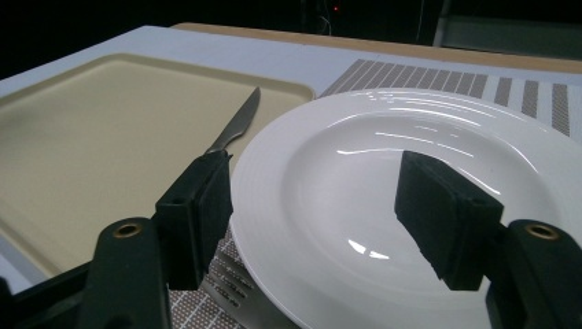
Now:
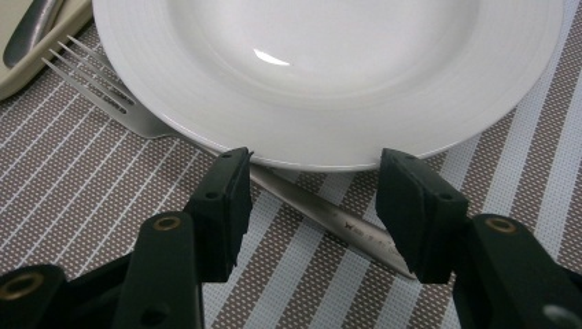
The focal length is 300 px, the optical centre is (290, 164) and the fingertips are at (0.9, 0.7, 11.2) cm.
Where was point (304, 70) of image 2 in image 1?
[404, 263]
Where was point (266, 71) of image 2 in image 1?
[365, 262]
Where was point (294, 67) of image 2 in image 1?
[394, 261]
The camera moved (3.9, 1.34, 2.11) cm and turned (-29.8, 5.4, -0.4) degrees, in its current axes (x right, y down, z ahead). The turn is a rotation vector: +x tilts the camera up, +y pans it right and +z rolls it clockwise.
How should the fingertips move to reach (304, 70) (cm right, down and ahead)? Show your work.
Match in image 1: (404, 263)
Lens distortion: small
Corrected for the turn = (404, 263) rotated by (29.8, -5.4, 0.4) degrees = (369, 103)
Disparity in x = 369 - 304 = 65 px
Pixels from centre = 369 - 290 = 79 px
Depth = (focal length * move right - pixels from centre * move ahead) / disparity = (300 * 3.9 - 79 * 2.11) / 65 = (1170 - 166.69) / 65 = 1003.31 / 65 = 15.4 cm
Right of the camera = (x - centre x) * depth / focal length = (304 - 290) * 15.4 / 300 = 0.7 cm
Down from the camera = (y - centre y) * depth / focal length = (70 - 164) * 15.4 / 300 = -4.8 cm
Offset = (right, down, depth) - fingertips = (0.7, -4.8, 15.4) - (0.9, 0.7, 11.2) = (-0.2, -5.5, 4.2) cm
Between the fingers? no
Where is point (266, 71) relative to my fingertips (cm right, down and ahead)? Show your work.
Match in image 1: (365, 262)
Lens distortion: small
Corrected for the turn = (365, 262) rotated by (29.8, -5.4, 0.4) degrees = (333, 102)
Disparity in x = 333 - 266 = 67 px
Pixels from centre = 333 - 290 = 43 px
Depth = (focal length * move right - pixels from centre * move ahead) / disparity = (300 * 3.9 - 43 * 2.11) / 67 = (1170 - 90.73) / 67 = 1079.27 / 67 = 16.1 cm
Right of the camera = (x - centre x) * depth / focal length = (266 - 290) * 16.1 / 300 = -1.3 cm
Down from the camera = (y - centre y) * depth / focal length = (71 - 164) * 16.1 / 300 = -5.0 cm
Offset = (right, down, depth) - fingertips = (-1.3, -5.0, 16.1) - (0.9, 0.7, 11.2) = (-2.2, -5.7, 4.9) cm
Between the fingers? no
